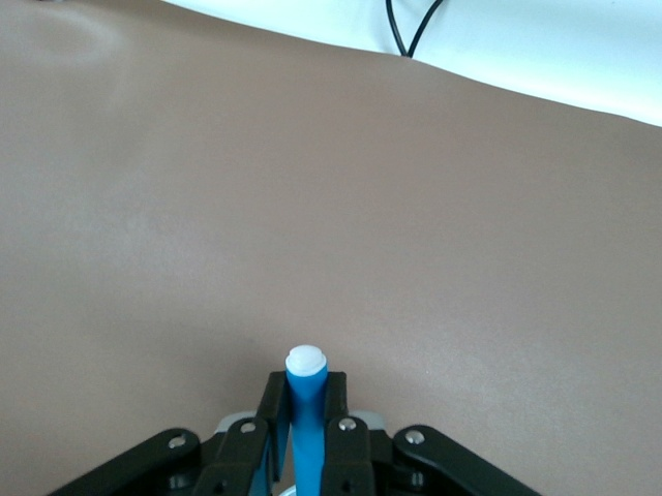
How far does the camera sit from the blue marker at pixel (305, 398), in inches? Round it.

About 6 in.

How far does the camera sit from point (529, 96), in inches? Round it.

About 15 in.

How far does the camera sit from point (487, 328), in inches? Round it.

About 13 in.

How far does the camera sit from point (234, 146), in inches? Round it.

About 16 in.

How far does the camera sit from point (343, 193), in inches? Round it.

About 15 in.

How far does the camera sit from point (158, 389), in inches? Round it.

About 14 in.

